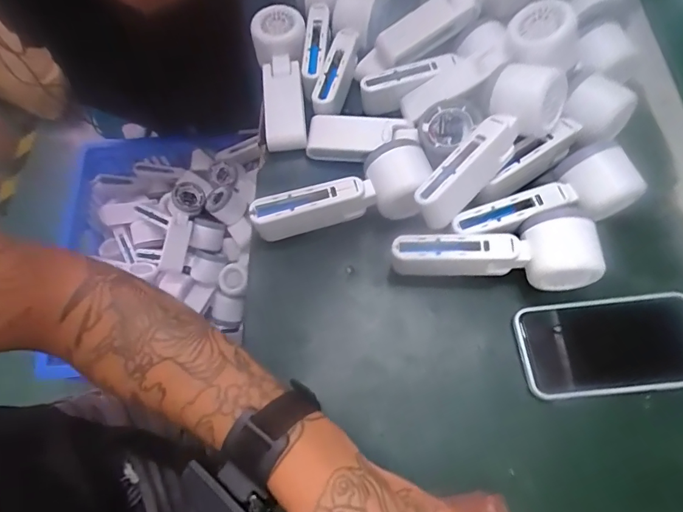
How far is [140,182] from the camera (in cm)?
85.2

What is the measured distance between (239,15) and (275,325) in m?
0.395

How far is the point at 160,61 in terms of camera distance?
66.0 centimetres

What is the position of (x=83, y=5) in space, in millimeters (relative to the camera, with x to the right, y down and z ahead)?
(-327, -316, 559)

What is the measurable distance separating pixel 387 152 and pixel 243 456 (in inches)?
10.30

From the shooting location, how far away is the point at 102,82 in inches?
30.23

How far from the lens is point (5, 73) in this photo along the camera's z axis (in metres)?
1.189

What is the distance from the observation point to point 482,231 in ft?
1.214

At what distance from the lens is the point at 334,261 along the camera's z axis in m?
0.403

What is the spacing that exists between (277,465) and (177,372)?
89mm

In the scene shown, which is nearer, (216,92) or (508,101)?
(508,101)

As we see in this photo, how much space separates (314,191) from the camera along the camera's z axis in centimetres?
39.0

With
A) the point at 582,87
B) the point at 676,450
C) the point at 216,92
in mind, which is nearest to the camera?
the point at 676,450

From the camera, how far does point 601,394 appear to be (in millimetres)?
347

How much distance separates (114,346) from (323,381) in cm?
16.2

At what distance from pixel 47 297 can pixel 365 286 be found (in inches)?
9.38

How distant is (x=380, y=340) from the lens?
377 mm

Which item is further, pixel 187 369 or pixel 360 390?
pixel 360 390

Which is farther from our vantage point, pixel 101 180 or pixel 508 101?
pixel 101 180

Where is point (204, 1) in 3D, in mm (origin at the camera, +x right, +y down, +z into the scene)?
(-152, -283, 492)

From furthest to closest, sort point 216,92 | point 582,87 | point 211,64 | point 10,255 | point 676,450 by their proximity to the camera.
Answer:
1. point 216,92
2. point 211,64
3. point 582,87
4. point 676,450
5. point 10,255

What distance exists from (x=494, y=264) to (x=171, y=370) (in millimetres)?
265

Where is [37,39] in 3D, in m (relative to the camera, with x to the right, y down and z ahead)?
(-0.482, -0.343, 0.700)
